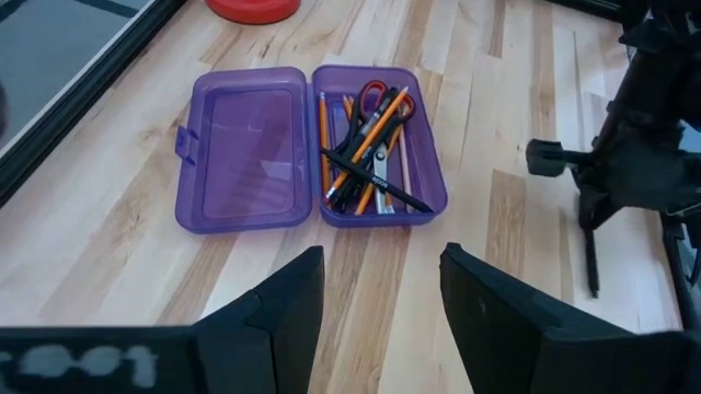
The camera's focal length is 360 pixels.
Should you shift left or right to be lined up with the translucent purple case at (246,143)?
left
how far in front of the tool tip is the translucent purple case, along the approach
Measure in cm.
32 cm
